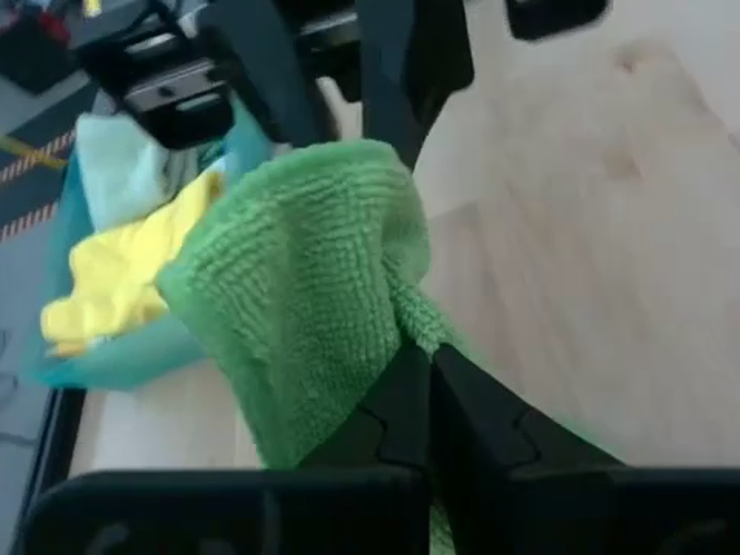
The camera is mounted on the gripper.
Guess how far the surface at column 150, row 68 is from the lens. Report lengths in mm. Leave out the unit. 183
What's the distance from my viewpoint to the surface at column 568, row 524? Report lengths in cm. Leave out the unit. 4.3
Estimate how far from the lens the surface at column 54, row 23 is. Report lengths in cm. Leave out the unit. 300.3
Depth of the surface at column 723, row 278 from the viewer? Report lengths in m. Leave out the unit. 0.233
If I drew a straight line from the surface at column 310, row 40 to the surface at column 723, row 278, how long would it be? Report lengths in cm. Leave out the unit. 21.5
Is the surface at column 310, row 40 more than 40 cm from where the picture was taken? no
